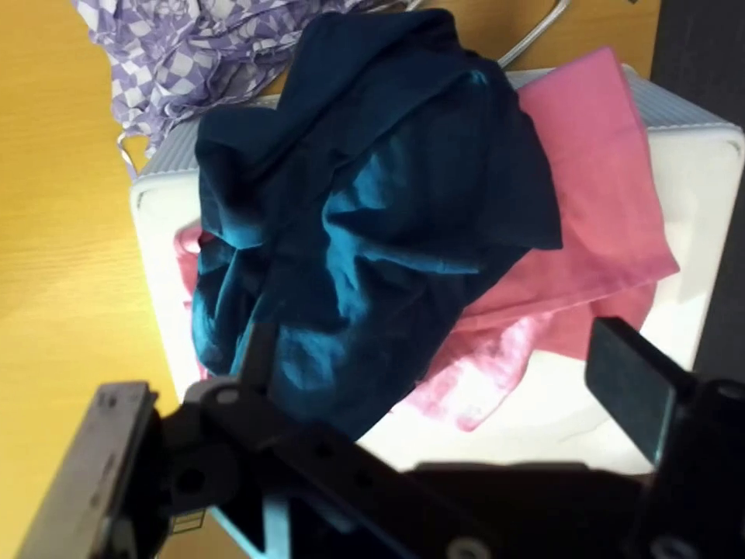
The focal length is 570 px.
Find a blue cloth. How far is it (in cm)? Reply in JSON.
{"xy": [375, 201], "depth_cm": 28.0}
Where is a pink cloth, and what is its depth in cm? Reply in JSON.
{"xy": [604, 170], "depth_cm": 29.9}
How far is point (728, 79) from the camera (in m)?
1.149
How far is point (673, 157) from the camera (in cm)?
31.9
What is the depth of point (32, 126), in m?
0.481
